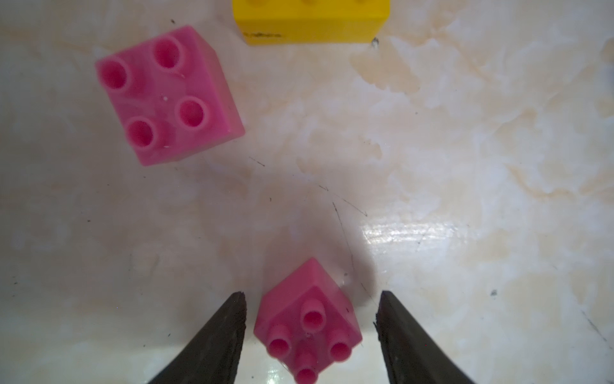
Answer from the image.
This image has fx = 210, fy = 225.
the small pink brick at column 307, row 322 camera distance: 7.4 centimeters
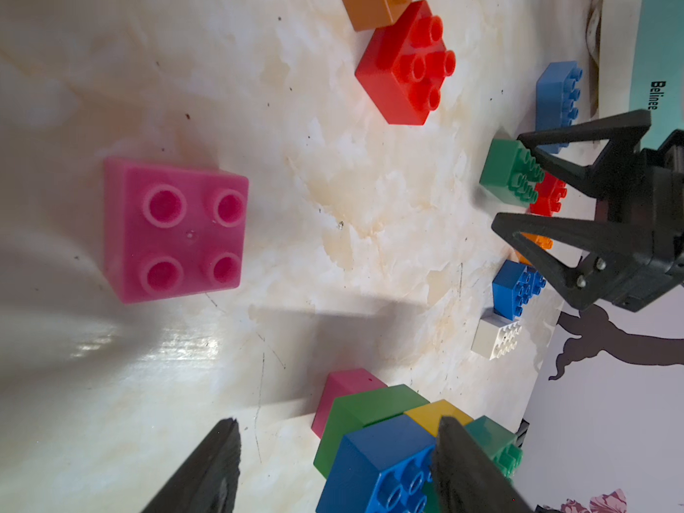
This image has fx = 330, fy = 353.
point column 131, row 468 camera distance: 10.9 centimeters
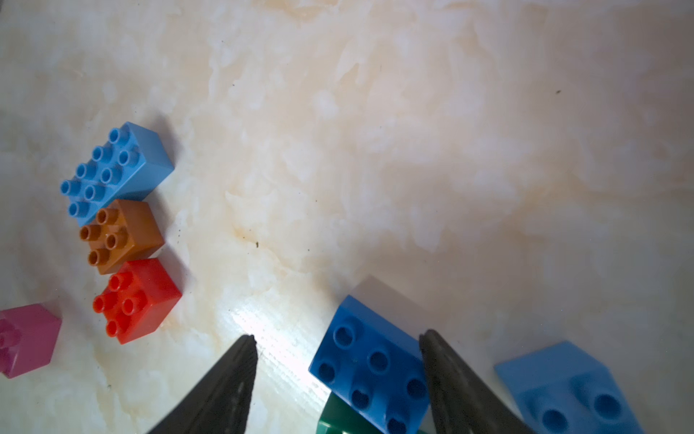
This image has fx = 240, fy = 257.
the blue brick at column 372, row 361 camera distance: 10.2 centimeters
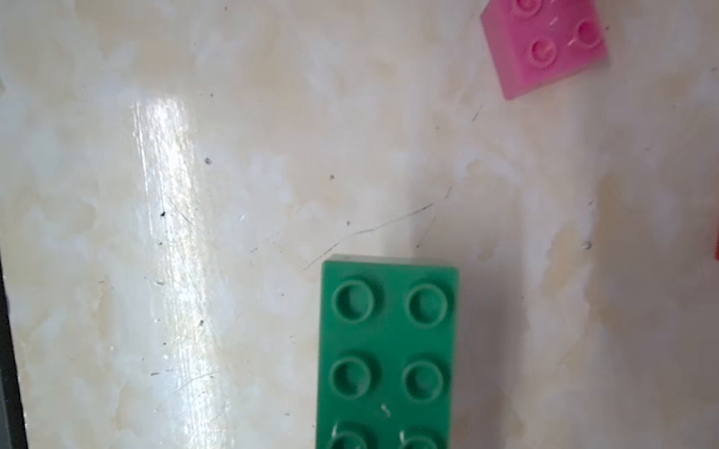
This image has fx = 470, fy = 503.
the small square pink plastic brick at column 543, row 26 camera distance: 16.3 centimeters
